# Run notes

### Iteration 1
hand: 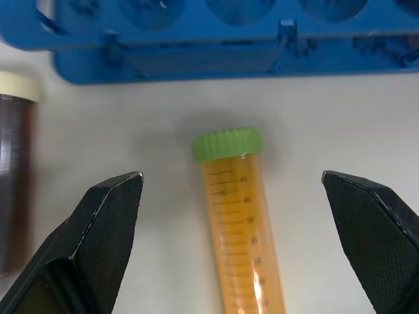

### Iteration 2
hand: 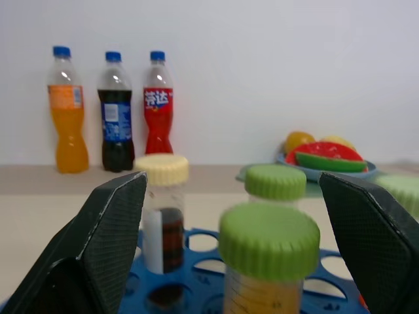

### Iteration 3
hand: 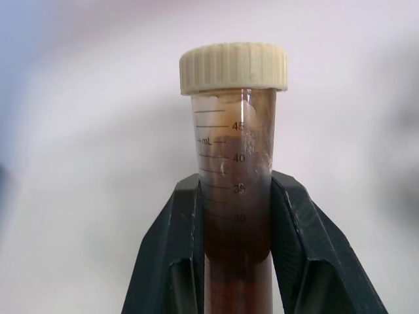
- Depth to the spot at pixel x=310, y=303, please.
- 6.2 centimetres
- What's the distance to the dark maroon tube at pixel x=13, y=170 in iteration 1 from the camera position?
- 12.8 centimetres
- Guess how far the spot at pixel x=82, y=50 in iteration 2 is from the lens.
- 52.4 centimetres
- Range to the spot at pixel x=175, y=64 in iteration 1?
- 12.8 centimetres
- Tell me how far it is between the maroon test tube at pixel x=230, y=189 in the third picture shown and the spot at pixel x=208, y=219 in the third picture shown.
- 1.3 centimetres
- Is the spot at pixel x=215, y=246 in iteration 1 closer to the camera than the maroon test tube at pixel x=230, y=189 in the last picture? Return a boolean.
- false
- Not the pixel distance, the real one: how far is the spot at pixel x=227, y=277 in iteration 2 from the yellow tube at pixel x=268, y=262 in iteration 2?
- 3.0 centimetres
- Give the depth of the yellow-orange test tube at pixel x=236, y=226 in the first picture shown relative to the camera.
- 11.9 centimetres
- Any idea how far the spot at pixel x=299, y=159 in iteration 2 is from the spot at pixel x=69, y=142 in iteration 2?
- 46.7 centimetres
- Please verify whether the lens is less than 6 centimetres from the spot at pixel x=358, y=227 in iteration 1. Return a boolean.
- false
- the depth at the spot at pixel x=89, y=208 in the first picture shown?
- 6.7 centimetres
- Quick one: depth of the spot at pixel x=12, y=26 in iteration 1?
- 10.3 centimetres
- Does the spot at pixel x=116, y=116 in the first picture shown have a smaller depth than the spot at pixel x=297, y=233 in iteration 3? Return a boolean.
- false
